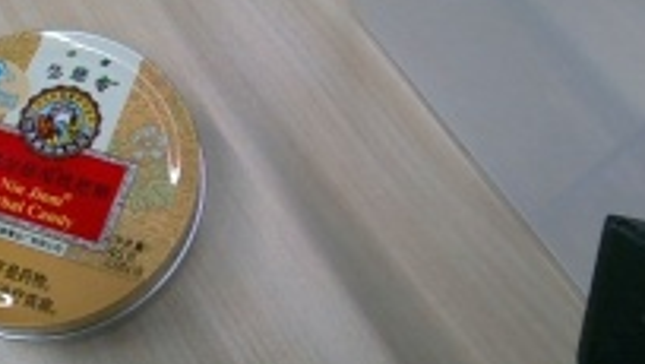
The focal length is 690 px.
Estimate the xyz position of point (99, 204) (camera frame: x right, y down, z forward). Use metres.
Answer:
(-0.047, 0.005, 0.139)

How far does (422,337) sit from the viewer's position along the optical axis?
163 mm

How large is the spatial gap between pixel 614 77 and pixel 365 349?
3.61 inches

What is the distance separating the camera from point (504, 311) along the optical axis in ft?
0.551

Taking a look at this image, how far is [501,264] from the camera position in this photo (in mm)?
172

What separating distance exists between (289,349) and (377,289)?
2.5 centimetres

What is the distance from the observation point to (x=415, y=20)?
19.3 cm

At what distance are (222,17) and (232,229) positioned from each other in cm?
6.1

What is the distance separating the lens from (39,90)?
146 mm

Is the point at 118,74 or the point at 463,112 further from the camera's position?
the point at 463,112

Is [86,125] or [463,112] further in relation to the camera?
[463,112]

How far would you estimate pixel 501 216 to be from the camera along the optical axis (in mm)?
177

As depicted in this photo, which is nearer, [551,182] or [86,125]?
[86,125]

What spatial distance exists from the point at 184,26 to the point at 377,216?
73mm

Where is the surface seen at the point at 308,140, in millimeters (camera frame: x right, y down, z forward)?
(-4, -10, 177)

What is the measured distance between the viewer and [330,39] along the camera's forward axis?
0.189 metres

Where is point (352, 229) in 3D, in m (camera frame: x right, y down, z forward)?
(0.006, 0.011, 0.170)

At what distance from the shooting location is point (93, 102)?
14.7cm

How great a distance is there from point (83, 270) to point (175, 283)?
1.16 inches

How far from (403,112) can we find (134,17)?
0.252ft

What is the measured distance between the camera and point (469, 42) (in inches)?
7.53
